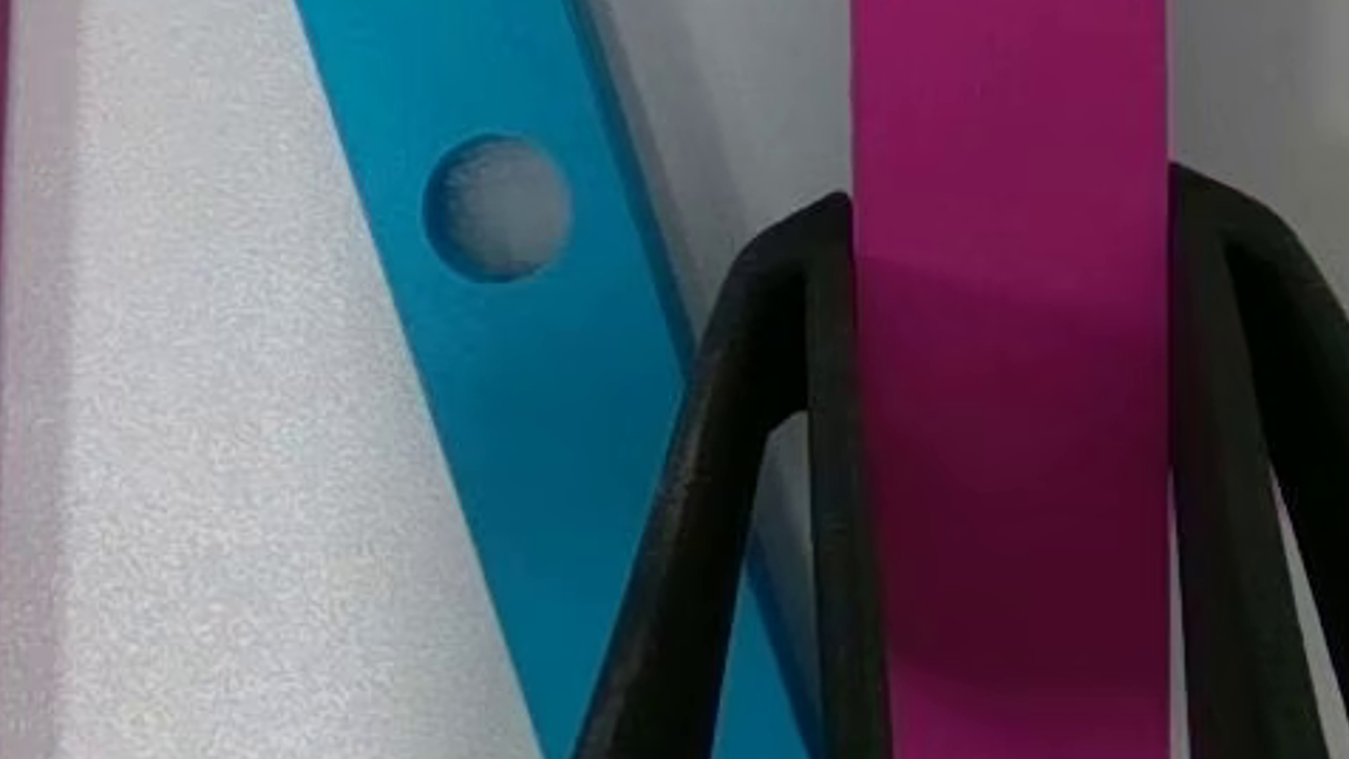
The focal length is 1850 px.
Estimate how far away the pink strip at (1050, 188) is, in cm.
11.2
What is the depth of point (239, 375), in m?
0.133
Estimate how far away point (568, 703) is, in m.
0.127
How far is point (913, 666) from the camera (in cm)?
12.0
